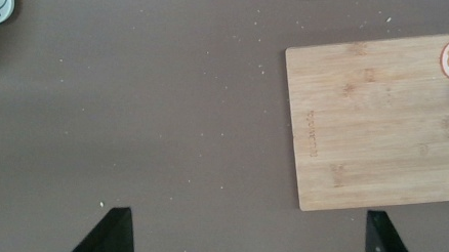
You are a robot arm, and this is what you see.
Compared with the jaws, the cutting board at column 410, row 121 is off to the right.
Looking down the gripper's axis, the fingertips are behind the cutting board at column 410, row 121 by 37.5 centimetres.
